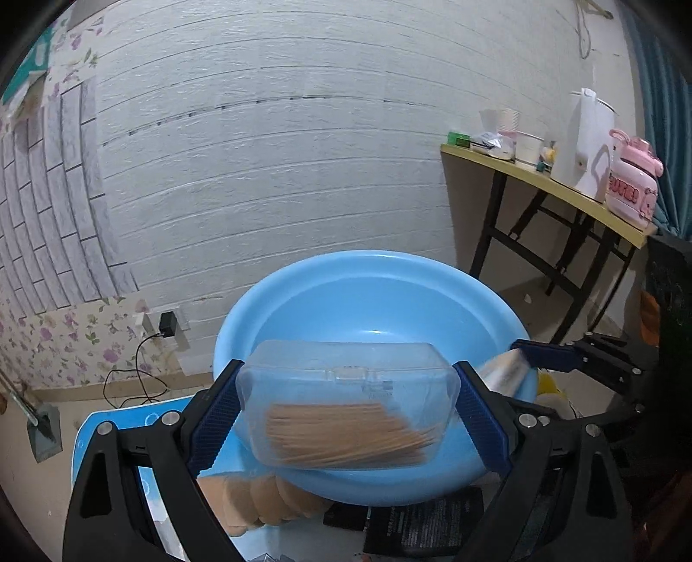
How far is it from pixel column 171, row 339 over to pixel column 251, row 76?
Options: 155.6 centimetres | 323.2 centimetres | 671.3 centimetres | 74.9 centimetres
74.9 centimetres
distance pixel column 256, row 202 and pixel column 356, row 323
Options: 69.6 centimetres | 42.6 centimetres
42.6 centimetres
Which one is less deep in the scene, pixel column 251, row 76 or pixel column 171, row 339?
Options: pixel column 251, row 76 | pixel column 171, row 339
pixel column 251, row 76
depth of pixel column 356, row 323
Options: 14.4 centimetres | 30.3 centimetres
30.3 centimetres
